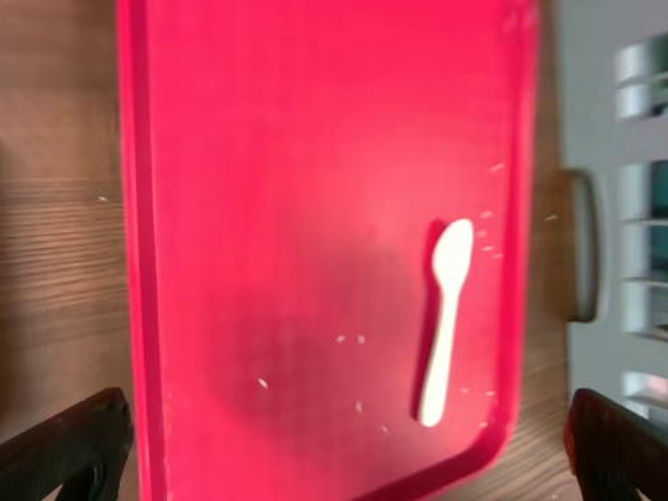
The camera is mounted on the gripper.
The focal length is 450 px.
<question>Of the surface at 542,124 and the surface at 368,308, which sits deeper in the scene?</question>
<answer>the surface at 542,124</answer>
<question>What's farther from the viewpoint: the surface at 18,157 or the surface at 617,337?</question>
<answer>the surface at 617,337</answer>
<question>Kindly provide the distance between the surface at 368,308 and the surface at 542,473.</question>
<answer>around 29.5 cm</answer>
